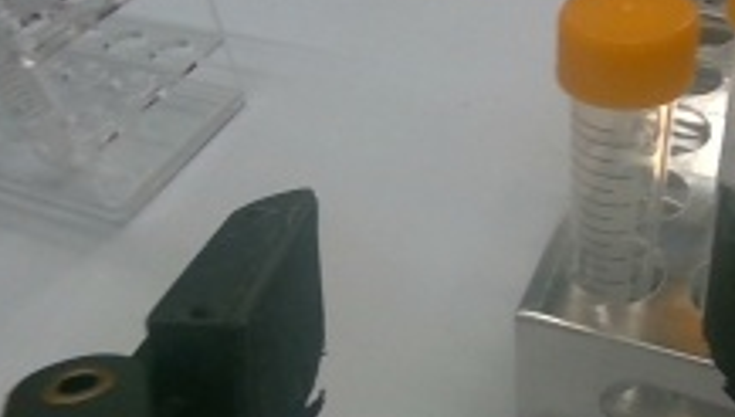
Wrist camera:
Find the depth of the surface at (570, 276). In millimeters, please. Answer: 140 millimeters.
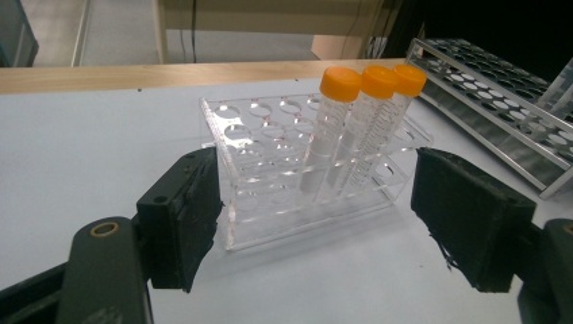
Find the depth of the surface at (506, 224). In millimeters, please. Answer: 67 millimeters.
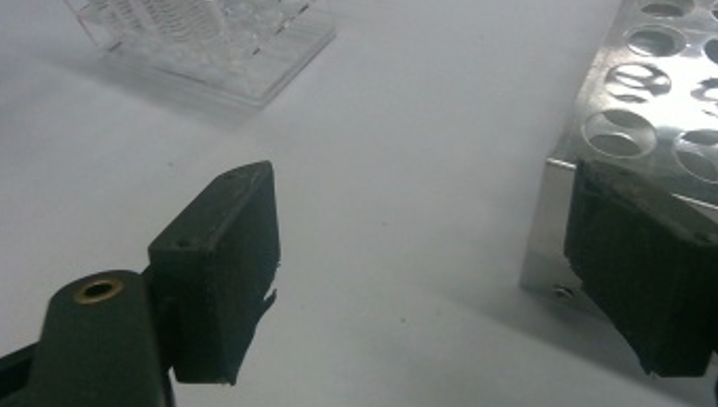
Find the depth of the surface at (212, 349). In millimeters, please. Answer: 74 millimeters.
